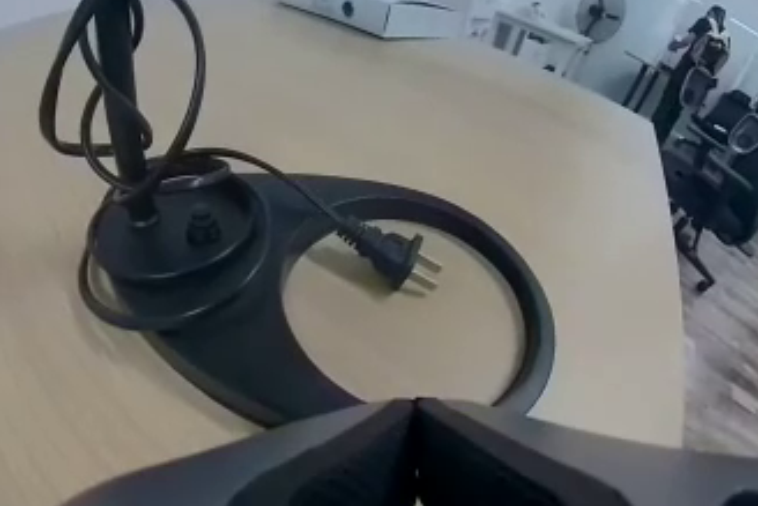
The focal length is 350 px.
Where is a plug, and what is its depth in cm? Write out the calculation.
Pixel: (396, 255)
Endpoints: (369, 224), (432, 288)
Apparent span = √((432 − 369)² + (288 − 224)²) = 90 px
True span ≈ 4.6 cm
Depth = focal length × true span / apparent span = 350 × 4.6 / 90 = 17.9 cm
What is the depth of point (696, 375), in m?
1.070
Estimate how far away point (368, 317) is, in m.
0.155
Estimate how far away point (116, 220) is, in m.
0.130
